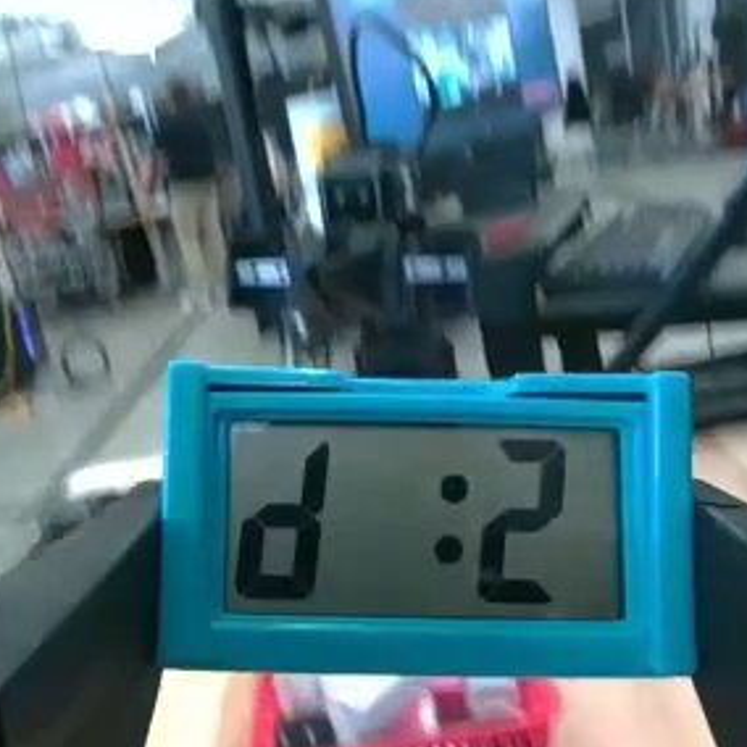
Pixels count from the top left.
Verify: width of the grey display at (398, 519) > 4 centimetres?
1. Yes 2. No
2
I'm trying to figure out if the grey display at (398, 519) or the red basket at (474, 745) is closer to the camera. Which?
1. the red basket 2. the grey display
2
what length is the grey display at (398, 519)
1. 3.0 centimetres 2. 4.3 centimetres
2
